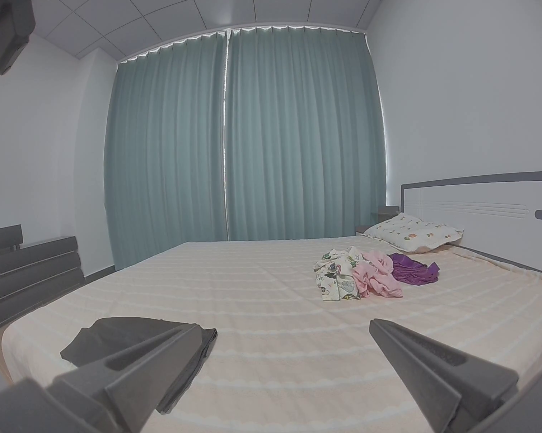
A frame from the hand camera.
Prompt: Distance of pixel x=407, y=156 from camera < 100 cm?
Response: nope

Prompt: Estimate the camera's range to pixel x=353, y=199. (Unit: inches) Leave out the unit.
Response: 72.7

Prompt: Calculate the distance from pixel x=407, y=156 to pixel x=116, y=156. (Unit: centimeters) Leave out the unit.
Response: 320.5

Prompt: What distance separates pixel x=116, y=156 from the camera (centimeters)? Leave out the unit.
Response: 190.0

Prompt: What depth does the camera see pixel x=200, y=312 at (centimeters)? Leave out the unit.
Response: 47.0

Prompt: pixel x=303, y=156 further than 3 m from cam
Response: nope

